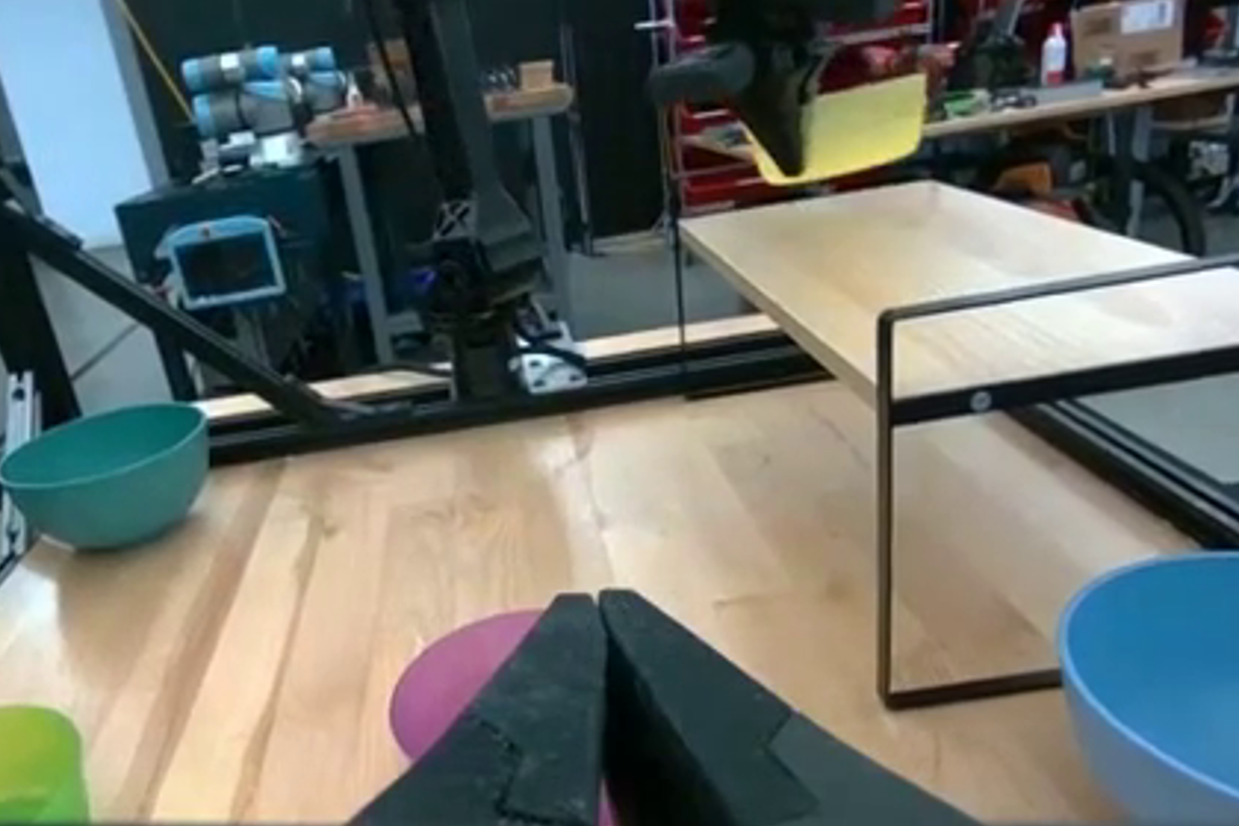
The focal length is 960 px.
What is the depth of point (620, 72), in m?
4.344
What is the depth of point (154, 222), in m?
2.650
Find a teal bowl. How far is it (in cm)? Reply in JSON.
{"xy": [101, 479], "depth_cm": 62.7}
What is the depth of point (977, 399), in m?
0.357
